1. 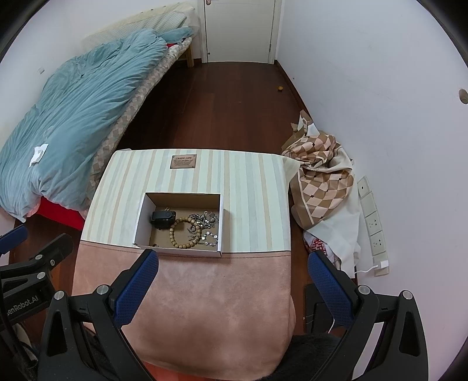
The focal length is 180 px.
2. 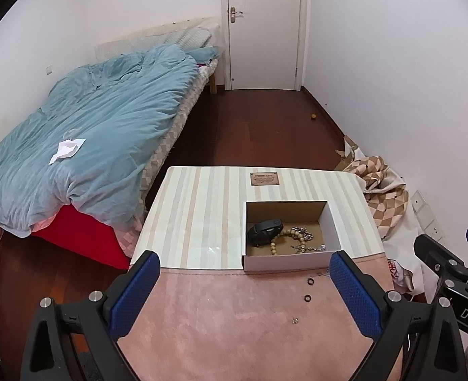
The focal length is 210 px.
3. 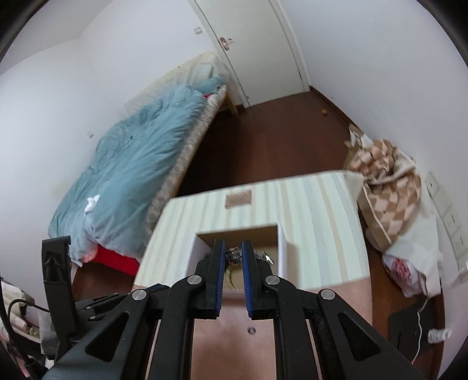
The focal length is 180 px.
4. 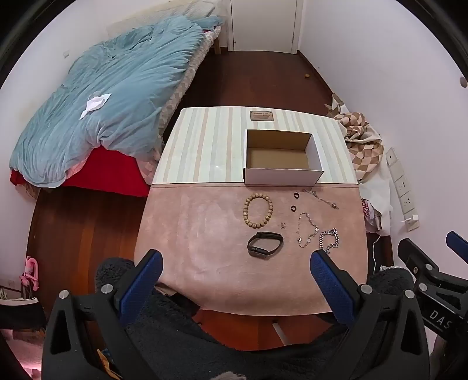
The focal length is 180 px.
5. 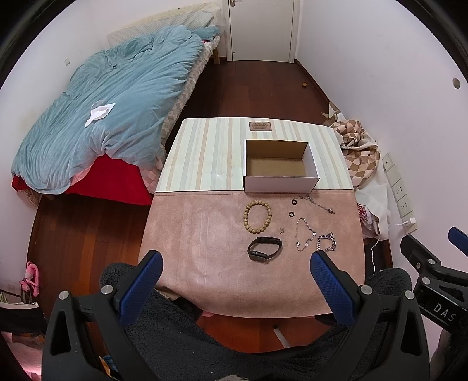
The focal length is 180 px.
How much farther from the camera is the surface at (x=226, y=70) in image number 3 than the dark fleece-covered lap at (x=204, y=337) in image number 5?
1500 millimetres.

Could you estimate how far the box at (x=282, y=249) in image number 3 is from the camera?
280 millimetres.

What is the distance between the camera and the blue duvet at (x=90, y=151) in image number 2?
436 millimetres.

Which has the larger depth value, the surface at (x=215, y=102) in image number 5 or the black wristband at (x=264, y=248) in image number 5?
The surface at (x=215, y=102) in image number 5.

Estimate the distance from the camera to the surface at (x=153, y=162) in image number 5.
551 millimetres.

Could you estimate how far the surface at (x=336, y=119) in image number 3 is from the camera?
1311 millimetres.

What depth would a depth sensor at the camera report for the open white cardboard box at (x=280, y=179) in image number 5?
400 millimetres.

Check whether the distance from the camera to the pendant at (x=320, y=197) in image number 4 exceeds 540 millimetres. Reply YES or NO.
NO.

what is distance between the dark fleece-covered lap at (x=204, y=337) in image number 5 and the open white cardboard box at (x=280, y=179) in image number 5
388 millimetres.

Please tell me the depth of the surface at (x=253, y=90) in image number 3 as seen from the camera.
2044 millimetres.

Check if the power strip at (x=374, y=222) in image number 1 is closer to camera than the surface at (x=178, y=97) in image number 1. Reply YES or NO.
YES.

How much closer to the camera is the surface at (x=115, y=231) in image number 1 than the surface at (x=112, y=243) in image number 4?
408 millimetres.

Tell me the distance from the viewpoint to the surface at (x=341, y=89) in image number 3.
1026 millimetres.

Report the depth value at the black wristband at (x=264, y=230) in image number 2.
391 millimetres.

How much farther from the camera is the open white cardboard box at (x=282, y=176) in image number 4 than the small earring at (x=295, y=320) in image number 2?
89 millimetres.

